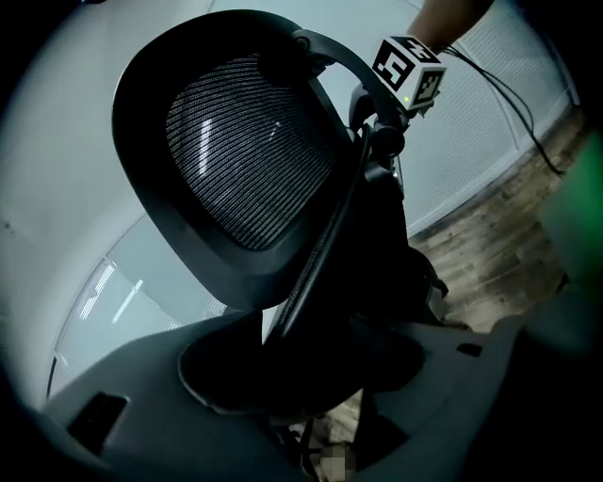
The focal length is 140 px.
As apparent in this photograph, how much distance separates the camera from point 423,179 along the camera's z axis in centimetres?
79.7

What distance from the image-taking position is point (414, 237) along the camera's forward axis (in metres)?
1.076

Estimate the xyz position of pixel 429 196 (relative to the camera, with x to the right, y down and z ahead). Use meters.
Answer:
(0.989, -0.348, 0.860)

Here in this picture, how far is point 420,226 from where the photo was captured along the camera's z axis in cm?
103.3

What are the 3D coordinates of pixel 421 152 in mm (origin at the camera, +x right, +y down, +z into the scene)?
(797, -587, 688)

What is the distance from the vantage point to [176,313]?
93.2 cm

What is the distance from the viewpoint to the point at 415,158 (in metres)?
0.731

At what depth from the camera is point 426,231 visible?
3.245ft

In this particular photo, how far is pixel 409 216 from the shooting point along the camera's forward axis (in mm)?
1038

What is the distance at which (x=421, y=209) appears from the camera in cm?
95.9

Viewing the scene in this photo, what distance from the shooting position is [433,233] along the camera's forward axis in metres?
0.907
